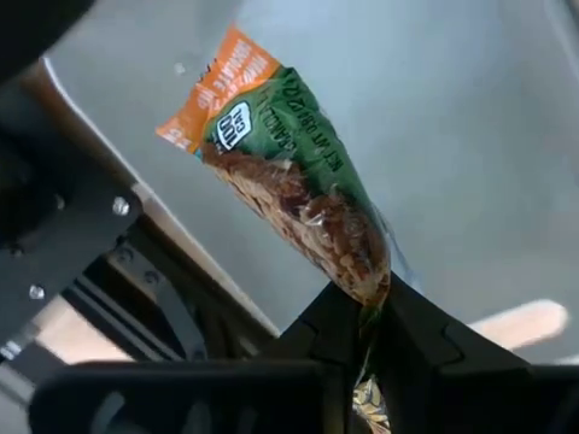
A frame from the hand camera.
Input: Please check if the wrapper at [251, 125]'s width goes beyond 1 cm.
[A] No
[B] Yes
Output: [B] Yes
Input: For this image, determine the depth of the wrapper at [251, 125].
[A] 9 cm
[B] 16 cm
[C] 3 cm
[D] 5 cm
Output: [A] 9 cm
Input: How long is the wrapper at [251, 125] in reality? A rough figure will do.
Output: 6 cm
